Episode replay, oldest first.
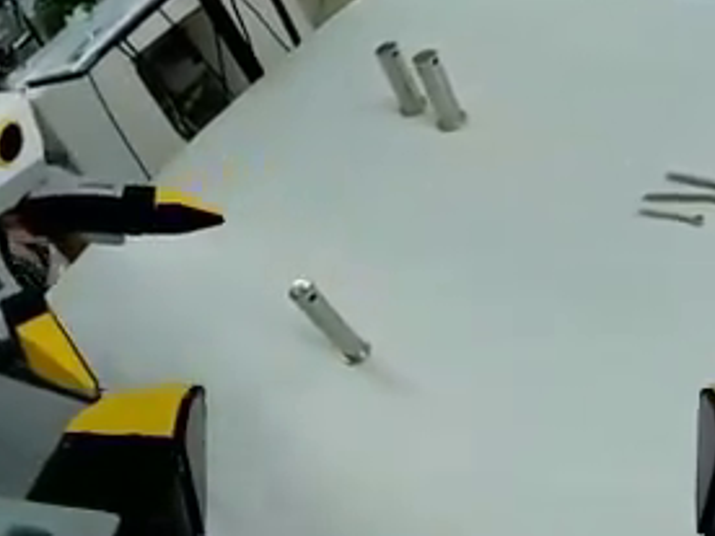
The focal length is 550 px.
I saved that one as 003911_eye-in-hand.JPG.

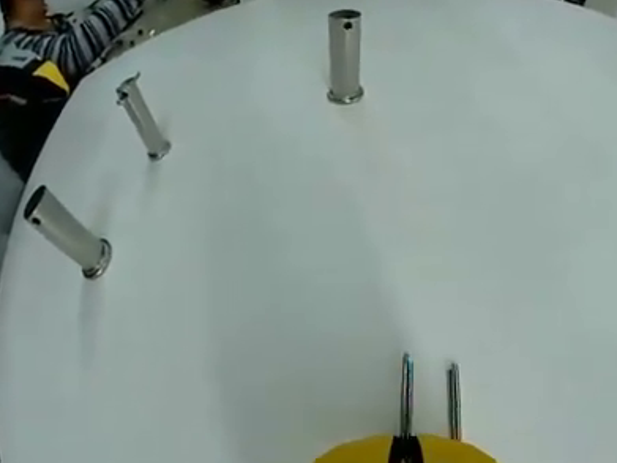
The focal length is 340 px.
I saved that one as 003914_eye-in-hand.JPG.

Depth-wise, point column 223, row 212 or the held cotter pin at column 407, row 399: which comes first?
the held cotter pin at column 407, row 399
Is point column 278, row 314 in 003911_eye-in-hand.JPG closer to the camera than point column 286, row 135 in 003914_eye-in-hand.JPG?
no
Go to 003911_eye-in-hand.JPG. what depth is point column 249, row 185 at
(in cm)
50.4 cm
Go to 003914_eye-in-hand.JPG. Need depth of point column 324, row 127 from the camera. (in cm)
21.0 cm
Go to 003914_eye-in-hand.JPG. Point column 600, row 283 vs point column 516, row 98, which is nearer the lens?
point column 600, row 283
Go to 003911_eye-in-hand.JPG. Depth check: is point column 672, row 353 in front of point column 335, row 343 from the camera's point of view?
yes
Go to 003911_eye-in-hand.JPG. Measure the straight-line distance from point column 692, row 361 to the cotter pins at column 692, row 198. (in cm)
10.6 cm
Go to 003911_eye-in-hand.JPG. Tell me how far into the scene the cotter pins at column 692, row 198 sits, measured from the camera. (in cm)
27.1 cm
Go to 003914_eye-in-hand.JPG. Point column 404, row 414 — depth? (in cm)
11.2 cm
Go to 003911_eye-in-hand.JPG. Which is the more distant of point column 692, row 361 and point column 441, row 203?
point column 441, row 203
